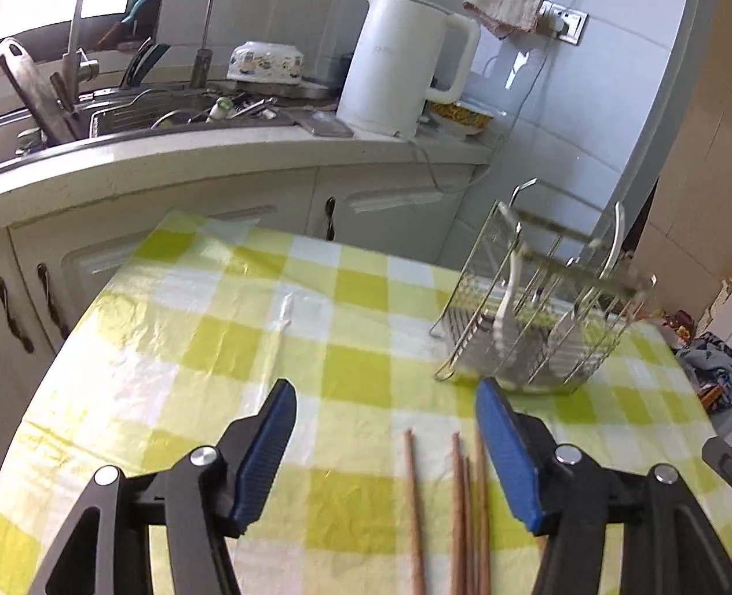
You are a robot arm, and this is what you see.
Operator: For my depth test, please say which of the surface at (648, 251) and the surface at (538, 209) is the farther object.
Robot: surface at (648, 251)
Operator: What is the distance between the camera and the surface at (671, 255)? Answer in cm.
Robot: 170.5
Operator: What depth would a depth sensor at the camera report for the surface at (396, 13)? Answer in cm.
Robot: 43.5
Operator: The surface at (336, 515) — depth? Answer in cm.
Robot: 19.6
Operator: How far from the camera would you say the surface at (588, 166) is? Answer in cm.
Robot: 60.2
Operator: From this vantage point, how far off is the surface at (553, 80)? Answer in cm.
Robot: 58.6
